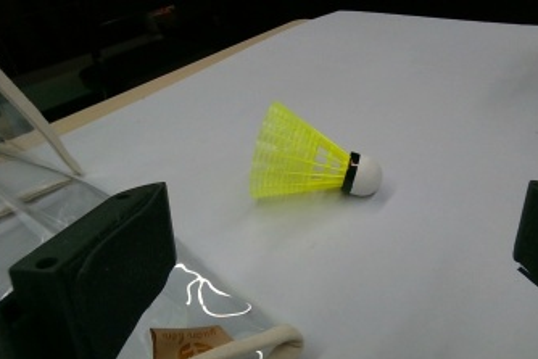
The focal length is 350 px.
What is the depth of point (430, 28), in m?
0.499
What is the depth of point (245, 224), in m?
0.221
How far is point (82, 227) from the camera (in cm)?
6.9
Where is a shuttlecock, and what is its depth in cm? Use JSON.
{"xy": [302, 165], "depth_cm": 21.2}
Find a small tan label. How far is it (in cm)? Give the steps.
Position in the image: (179, 343)
Endpoints: (153, 349), (229, 342)
Span in pixels = √((229 − 153)² + (349 − 342)²) = 76 px
True span ≈ 2.9 cm
Distance = focal length × true span ÷ span in pixels = 350 × 2.9 ÷ 76 = 13.4 cm
